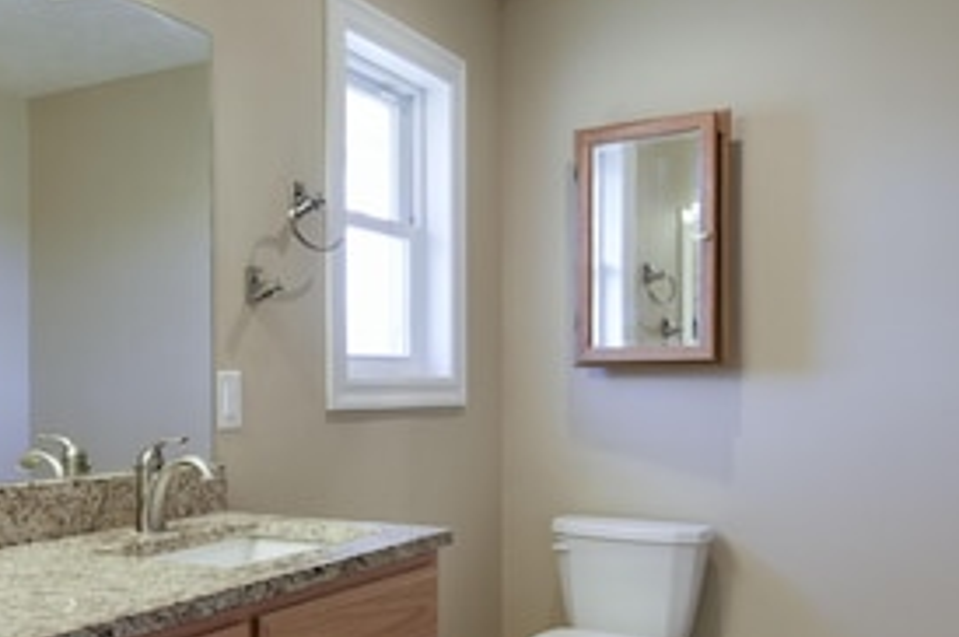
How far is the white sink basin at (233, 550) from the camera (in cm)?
190.2
